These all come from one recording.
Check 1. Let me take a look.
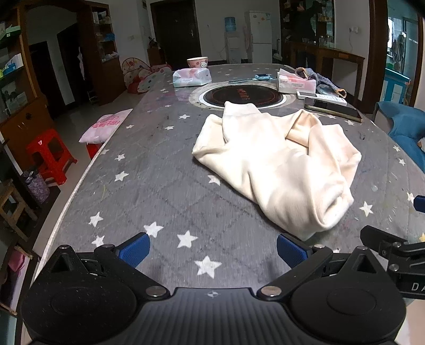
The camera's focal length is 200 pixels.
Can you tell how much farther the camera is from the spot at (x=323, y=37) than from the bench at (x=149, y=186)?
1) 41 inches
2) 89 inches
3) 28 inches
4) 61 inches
4)
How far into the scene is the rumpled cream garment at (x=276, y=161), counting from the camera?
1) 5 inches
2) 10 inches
2)
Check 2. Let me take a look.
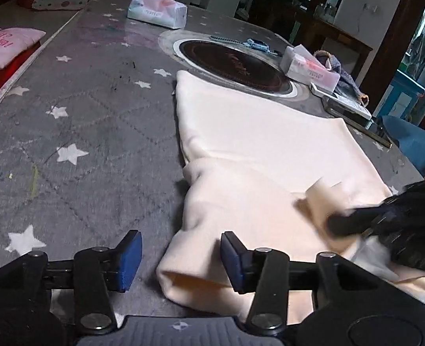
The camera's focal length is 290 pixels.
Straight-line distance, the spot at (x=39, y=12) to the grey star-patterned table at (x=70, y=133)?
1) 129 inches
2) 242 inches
1)
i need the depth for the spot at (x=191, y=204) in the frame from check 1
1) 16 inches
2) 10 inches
2)
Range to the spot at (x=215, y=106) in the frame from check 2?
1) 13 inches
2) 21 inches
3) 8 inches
1)
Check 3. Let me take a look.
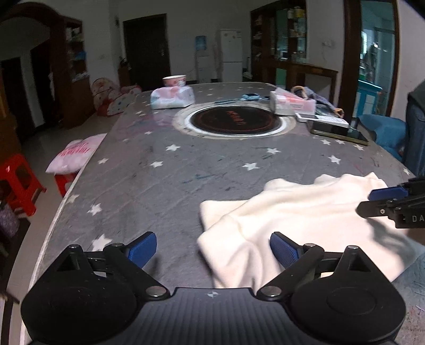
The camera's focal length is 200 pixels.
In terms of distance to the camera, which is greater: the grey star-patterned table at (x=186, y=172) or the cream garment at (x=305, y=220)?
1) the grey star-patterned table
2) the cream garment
1)
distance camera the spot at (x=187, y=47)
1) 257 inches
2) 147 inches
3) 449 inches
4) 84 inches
2)
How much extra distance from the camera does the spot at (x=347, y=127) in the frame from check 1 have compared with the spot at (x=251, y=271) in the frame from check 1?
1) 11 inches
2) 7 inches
2)
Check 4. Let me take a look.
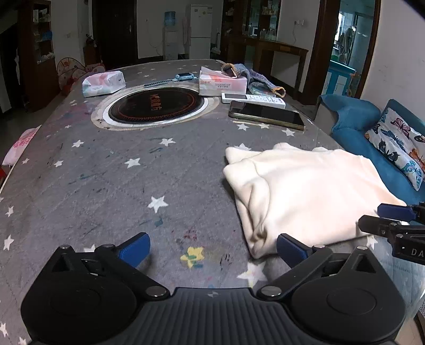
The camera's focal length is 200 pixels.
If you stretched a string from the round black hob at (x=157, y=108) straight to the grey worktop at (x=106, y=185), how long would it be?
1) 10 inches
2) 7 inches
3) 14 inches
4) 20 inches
1)
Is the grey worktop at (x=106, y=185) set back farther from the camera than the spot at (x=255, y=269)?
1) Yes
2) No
1)
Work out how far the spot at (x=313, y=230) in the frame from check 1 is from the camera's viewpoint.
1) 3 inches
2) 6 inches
2)
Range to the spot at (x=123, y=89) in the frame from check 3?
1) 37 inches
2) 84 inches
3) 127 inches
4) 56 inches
3)
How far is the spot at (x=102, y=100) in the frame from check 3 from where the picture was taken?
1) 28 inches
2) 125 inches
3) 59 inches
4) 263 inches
2)
